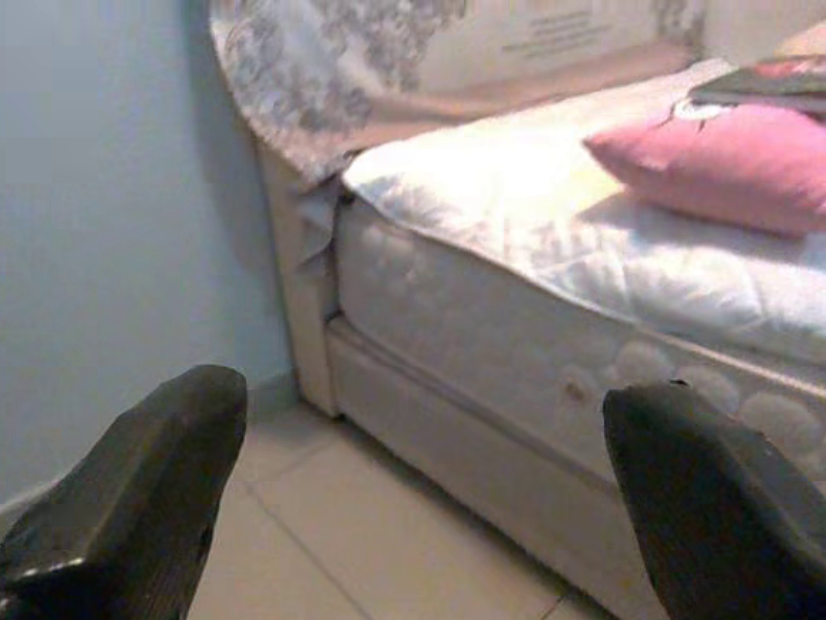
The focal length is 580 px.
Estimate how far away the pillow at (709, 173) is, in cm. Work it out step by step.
Physical size ~ 10.2 cm
Opposite edges: (701, 217), (723, 108)
Apparent size = sqrt((723 - 701)**2 + (217 - 108)**2) = 111 px
Depth = focal length * physical size / apparent size = 580 * 10.2 / 111 = 53.3 cm
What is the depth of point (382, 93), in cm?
100.5
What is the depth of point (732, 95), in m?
0.586
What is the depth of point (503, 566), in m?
0.914
